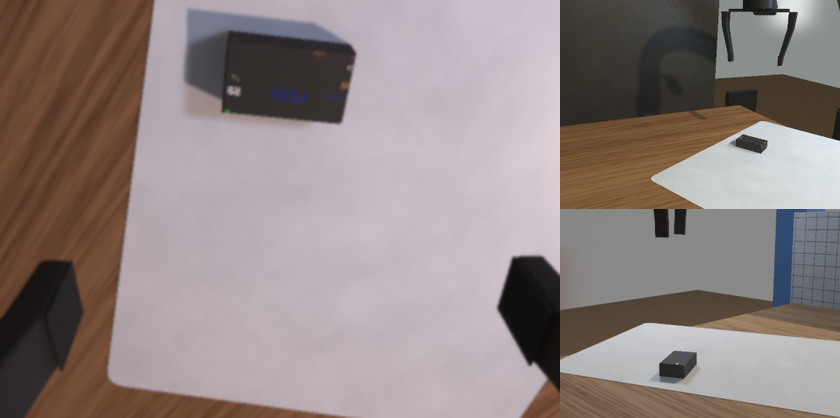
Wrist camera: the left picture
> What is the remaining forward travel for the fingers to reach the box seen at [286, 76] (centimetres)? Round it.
18 cm
